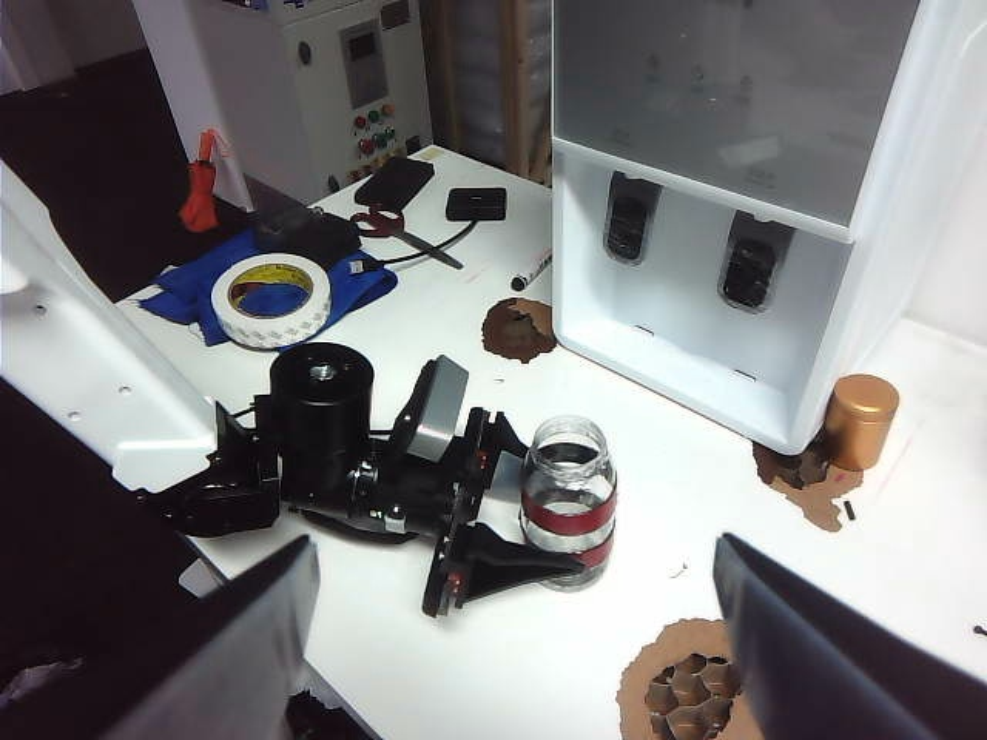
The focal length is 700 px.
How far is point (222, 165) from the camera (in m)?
2.280
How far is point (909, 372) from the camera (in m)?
0.644
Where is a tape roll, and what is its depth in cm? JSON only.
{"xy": [262, 332], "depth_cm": 67.5}
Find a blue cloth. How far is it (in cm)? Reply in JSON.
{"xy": [182, 301], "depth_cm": 75.3}
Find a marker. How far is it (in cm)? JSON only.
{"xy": [522, 278], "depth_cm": 76.4}
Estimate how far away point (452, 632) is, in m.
0.482
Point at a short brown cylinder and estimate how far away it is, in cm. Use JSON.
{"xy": [865, 400], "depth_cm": 53.5}
